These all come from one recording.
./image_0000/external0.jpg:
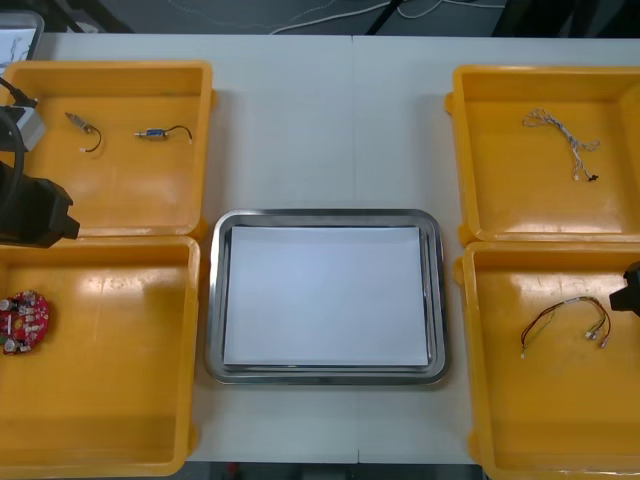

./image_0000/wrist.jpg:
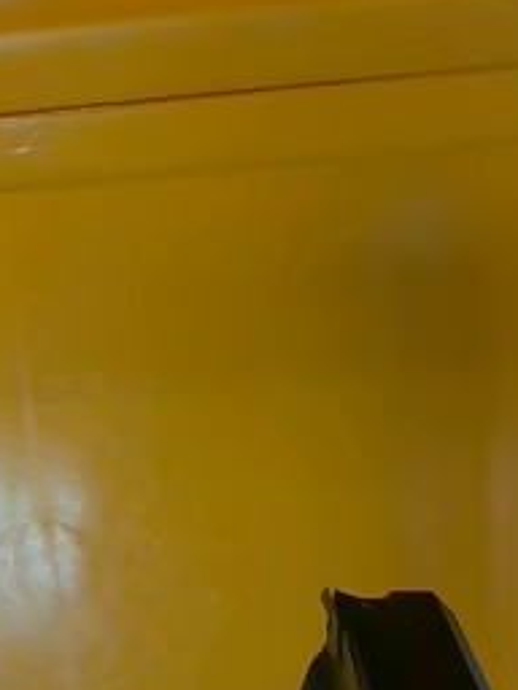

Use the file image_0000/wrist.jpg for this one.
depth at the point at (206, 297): 281 millimeters.
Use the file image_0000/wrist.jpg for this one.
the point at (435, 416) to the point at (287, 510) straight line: 49 millimeters.
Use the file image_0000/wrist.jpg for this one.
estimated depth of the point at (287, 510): 316 millimeters.
